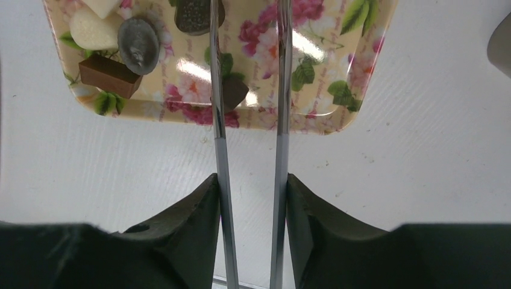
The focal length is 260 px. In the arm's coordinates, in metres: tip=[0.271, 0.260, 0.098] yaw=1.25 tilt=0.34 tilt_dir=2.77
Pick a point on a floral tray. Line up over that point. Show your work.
Floral tray: pixel (341, 26)
Where the gripper would land: (253, 127)
Offset right in the picture ≈ 0.062 m
Offset up in the picture ≈ 0.071 m
Picture right, in the arm's axes = (cos(yaw), sin(yaw)) = (cos(1.25), sin(1.25)) = (0.315, 0.949)
Picture up, in the arm's axes = (-sin(yaw), cos(yaw)) = (-0.949, 0.315)
Move = offset right * picture right + offset up * picture up = 0.062 * (0.315, 0.949) + 0.071 * (-0.949, 0.315) = (-0.048, 0.081) m
Target = tip + move = (0.271, 0.260) + (-0.048, 0.081) = (0.223, 0.341) m
Length of the move = sqrt((-0.048)^2 + 0.081^2) = 0.094 m
Lined up before moving (within 0.02 m)? 0.094 >= 0.02, so no
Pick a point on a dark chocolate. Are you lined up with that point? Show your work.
Dark chocolate: pixel (137, 38)
Where the gripper would land: (253, 127)
Offset right in the picture ≈ -0.071 m
Offset up in the picture ≈ 0.067 m
Picture right, in the arm's axes = (cos(yaw), sin(yaw)) = (cos(1.25), sin(1.25)) = (0.315, 0.949)
Picture up, in the arm's axes = (-sin(yaw), cos(yaw)) = (-0.949, 0.315)
Move = offset right * picture right + offset up * picture up = -0.071 * (0.315, 0.949) + 0.067 * (-0.949, 0.315) = (-0.086, -0.046) m
Target = tip + move = (0.271, 0.260) + (-0.086, -0.046) = (0.185, 0.214) m
Length of the move = sqrt((-0.086)^2 + (-0.046)^2) = 0.098 m
Lined up (within 0.02 m)? 0.098 >= 0.02, so no
